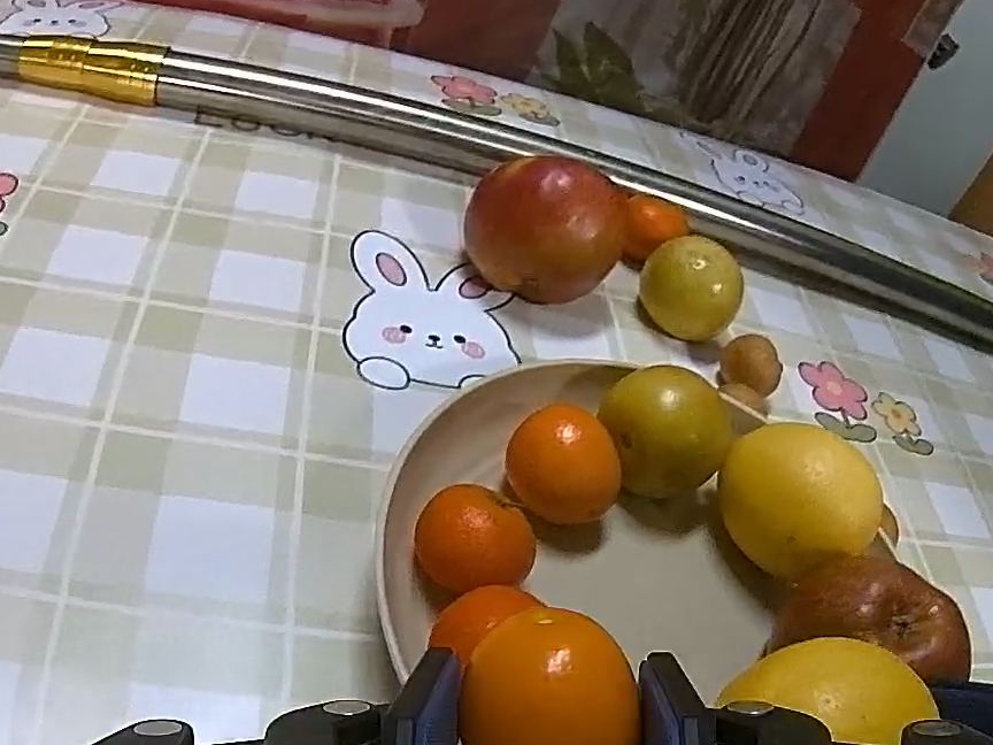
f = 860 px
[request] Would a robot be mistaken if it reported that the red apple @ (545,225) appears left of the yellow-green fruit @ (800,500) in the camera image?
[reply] no
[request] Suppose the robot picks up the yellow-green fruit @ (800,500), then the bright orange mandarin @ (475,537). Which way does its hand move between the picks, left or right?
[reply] left
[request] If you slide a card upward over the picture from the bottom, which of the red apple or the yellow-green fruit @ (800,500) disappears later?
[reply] the red apple
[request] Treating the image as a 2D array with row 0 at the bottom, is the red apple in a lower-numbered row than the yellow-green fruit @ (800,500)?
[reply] no
